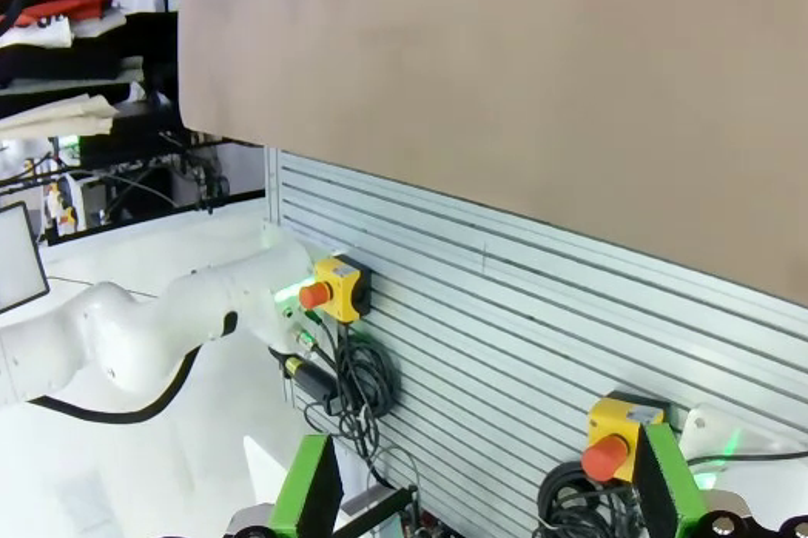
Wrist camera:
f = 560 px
> Tell me the distance between the camera and the red emergency button at x=606, y=455. (in centimetres) Leave out the unit.
52.8
> Tell me how wide the red emergency button at x=606, y=455 is. (in centimetres) Leave out the unit.
5.0
